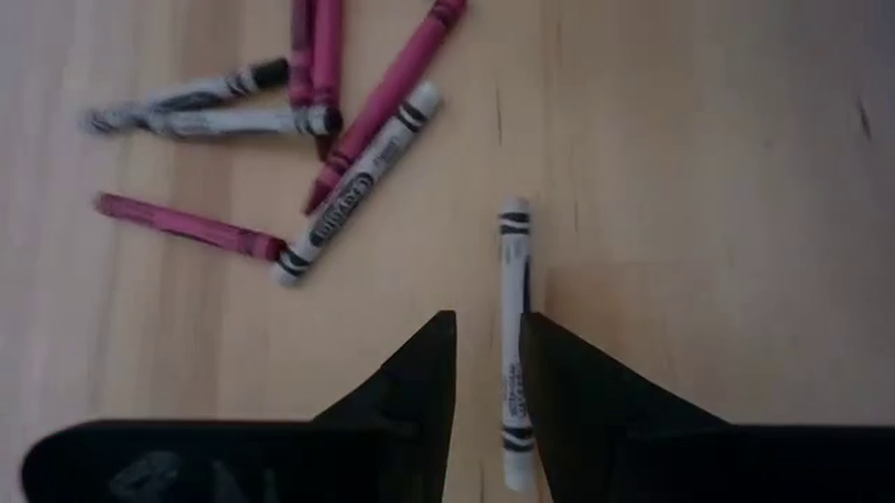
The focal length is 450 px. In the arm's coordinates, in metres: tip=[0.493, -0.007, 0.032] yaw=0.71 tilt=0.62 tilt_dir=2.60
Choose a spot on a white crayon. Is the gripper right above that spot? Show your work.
White crayon: at (520, 477)
Where the gripper would land: (505, 340)
Error right in the picture ~ 0.004 m
Error up in the picture ~ -0.039 m
Picture right, in the arm's axes = (cos(yaw), sin(yaw)) = (cos(0.71), sin(0.71)) = (0.758, 0.652)
Picture up, in the arm's axes = (-sin(yaw), cos(yaw)) = (-0.652, 0.758)
Move = error right * picture right + error up * picture up = 0.004 * (0.758, 0.652) + (-0.039) * (-0.652, 0.758) = (0.028, -0.027) m
Goal = tip + move = (0.493, -0.007) + (0.028, -0.027) = (0.521, -0.034) m
Distance to move = sqrt(0.028**2 + (-0.027)**2) = 0.039 m
Lined up (within 0.02 m)? 0.039 >= 0.02, so no
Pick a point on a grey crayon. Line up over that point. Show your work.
Grey crayon: at (206, 92)
Where the gripper would land: (505, 340)
Error right in the picture ~ -0.105 m
Error up in the picture ~ 0.089 m
Picture right, in the arm's axes = (cos(yaw), sin(yaw)) = (cos(0.71), sin(0.71)) = (0.758, 0.652)
Picture up, in the arm's axes = (-sin(yaw), cos(yaw)) = (-0.652, 0.758)
Move = error right * picture right + error up * picture up = -0.105 * (0.758, 0.652) + 0.089 * (-0.652, 0.758) = (-0.138, -0.001) m
Goal = tip + move = (0.493, -0.007) + (-0.138, -0.001) = (0.355, -0.008) m
Distance to move = sqrt((-0.138)**2 + (-0.001)**2) = 0.138 m
Lined up before moving (within 0.02 m)? 0.138 >= 0.02, so no
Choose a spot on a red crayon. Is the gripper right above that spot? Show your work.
Red crayon: at (259, 245)
Where the gripper would land: (505, 340)
Error right in the picture ~ -0.080 m
Error up in the picture ~ 0.032 m
Picture right, in the arm's axes = (cos(yaw), sin(yaw)) = (cos(0.71), sin(0.71)) = (0.758, 0.652)
Picture up, in the arm's axes = (-sin(yaw), cos(yaw)) = (-0.652, 0.758)
Move = error right * picture right + error up * picture up = -0.080 * (0.758, 0.652) + 0.032 * (-0.652, 0.758) = (-0.082, -0.028) m
Goal = tip + move = (0.493, -0.007) + (-0.082, -0.028) = (0.411, -0.035) m
Distance to move = sqrt((-0.082)**2 + (-0.028)**2) = 0.087 m
Lined up (within 0.02 m)? 0.087 >= 0.02, so no
